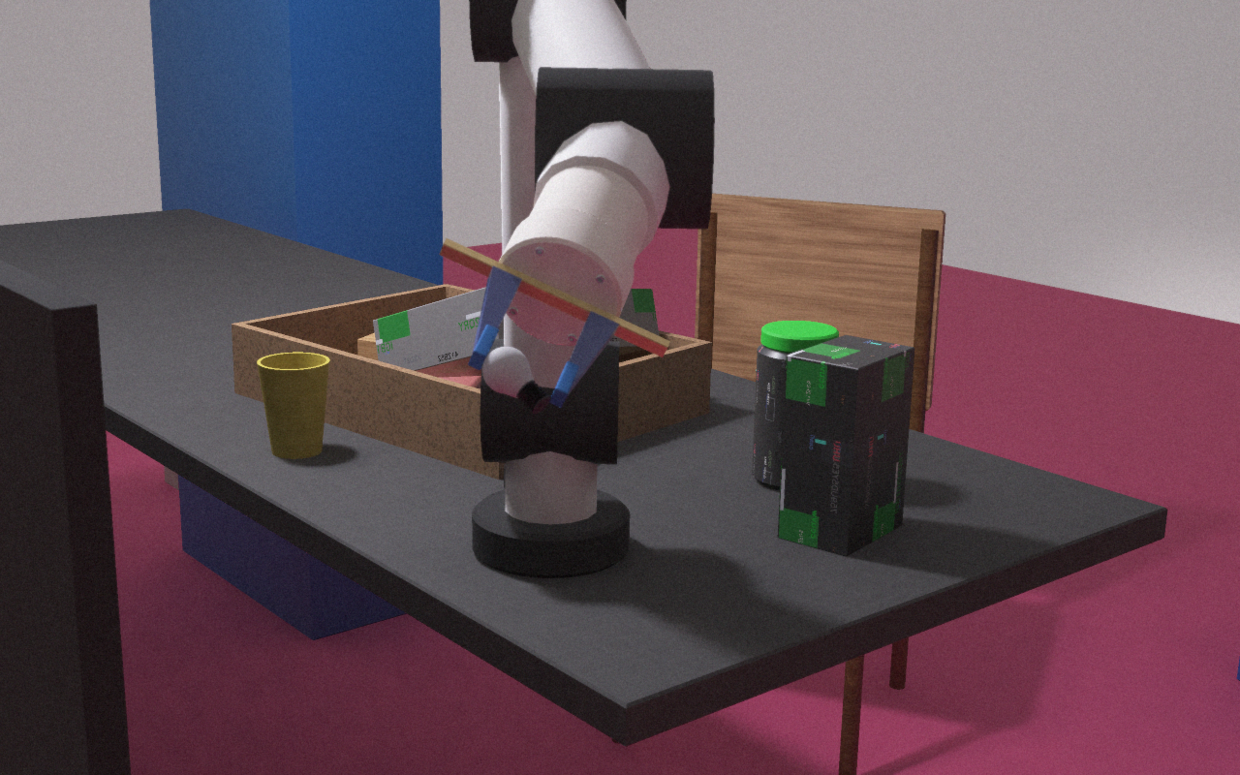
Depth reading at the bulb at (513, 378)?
2.4 ft.
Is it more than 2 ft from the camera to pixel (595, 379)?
Yes.
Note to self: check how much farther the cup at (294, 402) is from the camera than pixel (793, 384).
0.6 ft.
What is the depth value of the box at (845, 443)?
3.9 ft.
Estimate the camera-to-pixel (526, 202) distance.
3.5 ft.
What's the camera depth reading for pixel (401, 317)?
4.9 ft.
